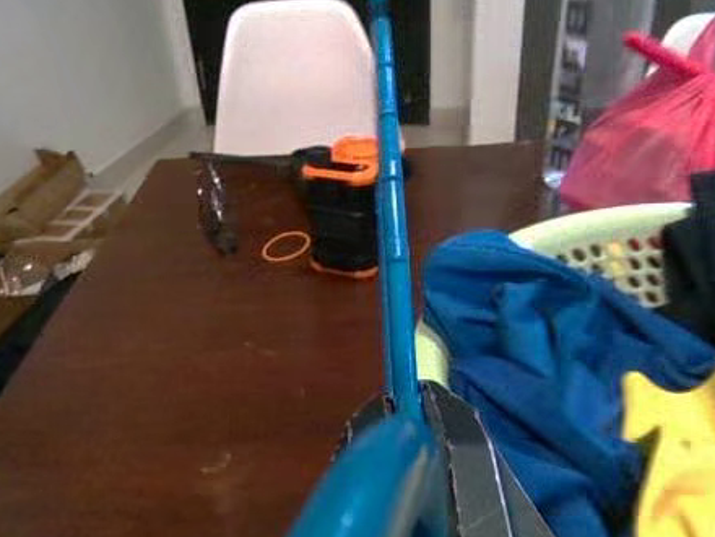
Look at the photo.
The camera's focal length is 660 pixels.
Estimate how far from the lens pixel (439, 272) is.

It's about 0.25 meters away.

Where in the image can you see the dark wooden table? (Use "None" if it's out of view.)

(125, 453)

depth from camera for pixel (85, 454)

Roughly 0.34 meters.

